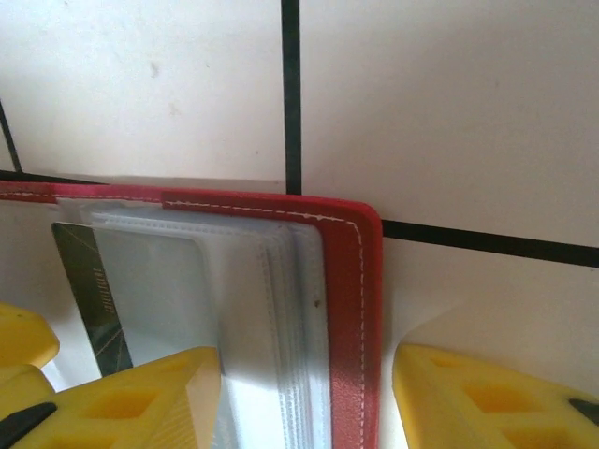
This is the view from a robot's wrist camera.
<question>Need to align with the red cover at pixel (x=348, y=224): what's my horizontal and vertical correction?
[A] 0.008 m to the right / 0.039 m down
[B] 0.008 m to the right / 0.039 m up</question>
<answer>[B] 0.008 m to the right / 0.039 m up</answer>
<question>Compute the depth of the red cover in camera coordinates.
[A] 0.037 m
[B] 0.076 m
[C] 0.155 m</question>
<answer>[B] 0.076 m</answer>
